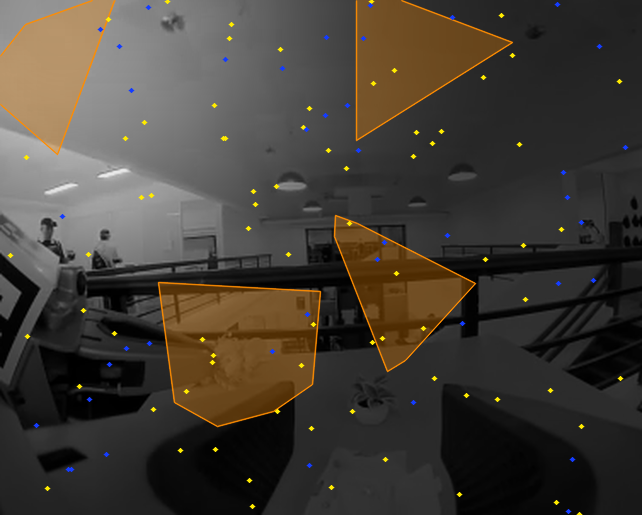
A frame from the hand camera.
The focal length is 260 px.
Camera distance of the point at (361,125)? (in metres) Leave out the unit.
4.38

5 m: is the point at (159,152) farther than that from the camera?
No

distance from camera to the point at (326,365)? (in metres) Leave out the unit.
0.67

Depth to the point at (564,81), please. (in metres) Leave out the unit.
2.03

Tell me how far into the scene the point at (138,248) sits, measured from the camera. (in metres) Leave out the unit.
5.07

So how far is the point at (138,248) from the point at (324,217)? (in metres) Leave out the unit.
4.53

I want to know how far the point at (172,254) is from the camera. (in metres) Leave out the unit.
5.33

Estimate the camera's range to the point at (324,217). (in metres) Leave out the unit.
7.05

